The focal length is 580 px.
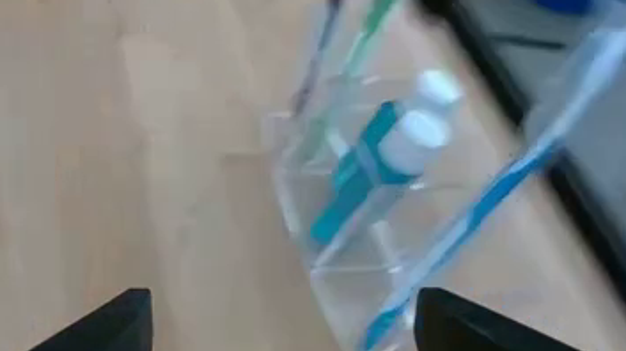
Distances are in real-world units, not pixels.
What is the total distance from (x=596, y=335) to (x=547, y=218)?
0.087 meters

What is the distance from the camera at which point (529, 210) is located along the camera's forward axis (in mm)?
426

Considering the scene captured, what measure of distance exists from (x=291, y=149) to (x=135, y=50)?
0.119 meters

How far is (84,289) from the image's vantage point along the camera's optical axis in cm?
24.9

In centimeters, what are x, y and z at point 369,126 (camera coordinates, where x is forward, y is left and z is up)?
(28.8, -2.6, 2.3)

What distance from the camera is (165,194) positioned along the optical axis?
302 mm

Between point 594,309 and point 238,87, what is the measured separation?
0.270 m

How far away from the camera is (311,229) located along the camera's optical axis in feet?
1.060

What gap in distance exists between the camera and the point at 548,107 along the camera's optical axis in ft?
0.873

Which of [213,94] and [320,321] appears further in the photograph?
[213,94]

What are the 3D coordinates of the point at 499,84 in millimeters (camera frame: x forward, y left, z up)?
(495, -147, 73)

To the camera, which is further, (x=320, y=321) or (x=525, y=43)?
(x=525, y=43)

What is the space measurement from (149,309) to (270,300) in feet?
0.651

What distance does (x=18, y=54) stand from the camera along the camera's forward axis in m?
0.319

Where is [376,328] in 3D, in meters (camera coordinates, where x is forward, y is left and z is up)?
(0.299, -0.032, -0.079)

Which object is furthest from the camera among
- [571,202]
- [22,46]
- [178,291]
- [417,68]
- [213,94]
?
[417,68]

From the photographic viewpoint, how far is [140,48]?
0.365m

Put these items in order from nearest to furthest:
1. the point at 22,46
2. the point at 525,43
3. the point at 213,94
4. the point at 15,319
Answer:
the point at 15,319 → the point at 22,46 → the point at 213,94 → the point at 525,43

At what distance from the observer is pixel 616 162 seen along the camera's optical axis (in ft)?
7.580

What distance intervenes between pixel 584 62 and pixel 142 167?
21.4 cm

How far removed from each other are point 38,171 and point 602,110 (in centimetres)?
260.8

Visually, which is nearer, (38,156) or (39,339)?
(39,339)

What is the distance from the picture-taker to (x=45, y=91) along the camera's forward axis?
0.310m
